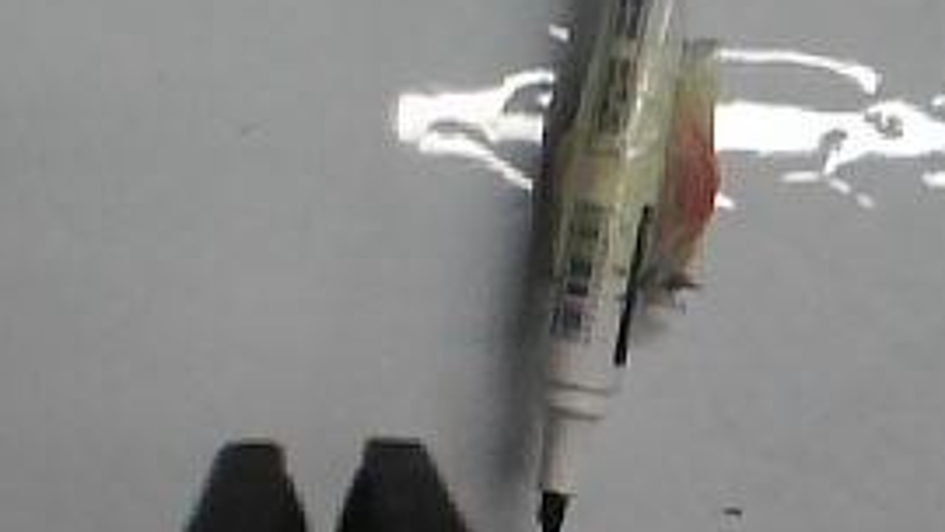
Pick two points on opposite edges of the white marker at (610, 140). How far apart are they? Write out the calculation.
Physical size ≈ 1.9 cm
Edge pixels: (561, 131), (667, 152)
Size in the image = sqrt((667 - 561)^2 + (152 - 131)^2) = 108 px
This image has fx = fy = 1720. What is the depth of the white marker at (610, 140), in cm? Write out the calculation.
Distance from the camera = focal length * physical size / size in the image = 1720 * 1.9 / 108 = 30.3 cm
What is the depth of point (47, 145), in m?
0.31
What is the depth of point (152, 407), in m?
0.31
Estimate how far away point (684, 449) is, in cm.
31.5
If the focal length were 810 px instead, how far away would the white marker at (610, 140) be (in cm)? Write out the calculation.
Distance from the camera = focal length * physical size / size in the image = 810 * 1.9 / 108 = 14.2 cm
